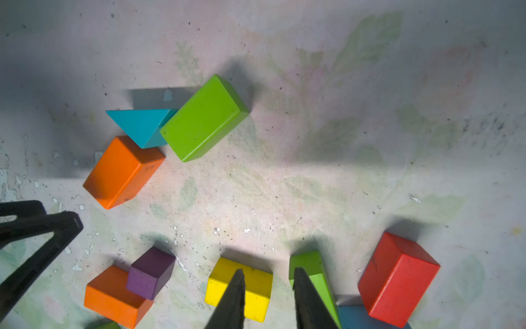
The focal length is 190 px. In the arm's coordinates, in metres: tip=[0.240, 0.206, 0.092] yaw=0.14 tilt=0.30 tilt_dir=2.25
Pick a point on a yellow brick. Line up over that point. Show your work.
Yellow brick: pixel (256, 284)
Going straight down, the gripper lands at: (278, 207)
Offset right in the picture ≈ -0.019 m
Offset up in the picture ≈ -0.067 m
Picture right, in the arm's axes = (cos(yaw), sin(yaw)) = (cos(0.14), sin(0.14)) = (0.990, 0.140)
Picture up, in the arm's axes = (-sin(yaw), cos(yaw)) = (-0.140, 0.990)
Move = offset right × picture right + offset up × picture up = -0.019 × (0.990, 0.140) + (-0.067) × (-0.140, 0.990) = (-0.009, -0.069) m
New position = tip + move = (0.240, 0.206) + (-0.009, -0.069) = (0.231, 0.137) m
Length of the move = √((-0.009)² + (-0.069)²) = 0.070 m
Lined up before the move (within 0.02 m)? 0.070 ≥ 0.02, so no
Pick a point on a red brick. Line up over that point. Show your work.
Red brick: pixel (398, 279)
Going straight down, the gripper lands at: (278, 207)
Offset right in the picture ≈ 0.096 m
Offset up in the picture ≈ -0.038 m
Picture right, in the arm's axes = (cos(yaw), sin(yaw)) = (cos(0.14), sin(0.14)) = (0.990, 0.140)
Picture up, in the arm's axes = (-sin(yaw), cos(yaw)) = (-0.140, 0.990)
Move = offset right × picture right + offset up × picture up = 0.096 × (0.990, 0.140) + (-0.038) × (-0.140, 0.990) = (0.100, -0.024) m
New position = tip + move = (0.240, 0.206) + (0.100, -0.024) = (0.340, 0.182) m
Length of the move = √(0.100² + (-0.024)²) = 0.103 m
Lined up before the move (within 0.02 m)? 0.103 ≥ 0.02, so no
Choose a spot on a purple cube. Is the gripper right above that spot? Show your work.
Purple cube: pixel (151, 270)
Going straight down, the gripper lands at: (278, 207)
Offset right in the picture ≈ -0.122 m
Offset up in the picture ≈ -0.061 m
Picture right, in the arm's axes = (cos(yaw), sin(yaw)) = (cos(0.14), sin(0.14)) = (0.990, 0.140)
Picture up, in the arm's axes = (-sin(yaw), cos(yaw)) = (-0.140, 0.990)
Move = offset right × picture right + offset up × picture up = -0.122 × (0.990, 0.140) + (-0.061) × (-0.140, 0.990) = (-0.112, -0.077) m
New position = tip + move = (0.240, 0.206) + (-0.112, -0.077) = (0.128, 0.129) m
Length of the move = √((-0.112)² + (-0.077)²) = 0.136 m
Lined up (within 0.02 m)? 0.136 ≥ 0.02, so no
